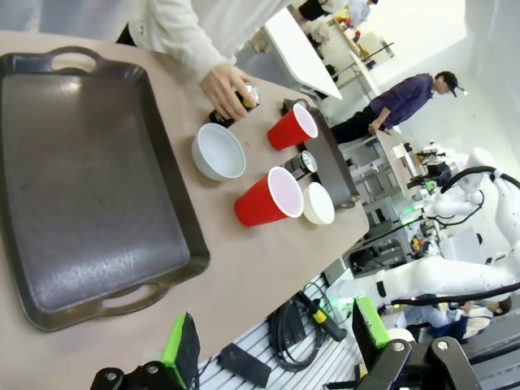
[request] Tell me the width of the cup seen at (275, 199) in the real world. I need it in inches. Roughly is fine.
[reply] ~3 inches.
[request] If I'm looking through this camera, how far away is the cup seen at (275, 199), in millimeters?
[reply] ~498 millimeters.
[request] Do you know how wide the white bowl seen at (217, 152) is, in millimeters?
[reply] ~111 millimeters.
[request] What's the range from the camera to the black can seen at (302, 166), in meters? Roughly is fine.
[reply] ~0.61 meters.
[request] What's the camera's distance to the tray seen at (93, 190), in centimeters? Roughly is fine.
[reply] ~36 centimeters.
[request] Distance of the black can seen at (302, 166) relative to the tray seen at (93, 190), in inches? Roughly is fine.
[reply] ~16 inches.
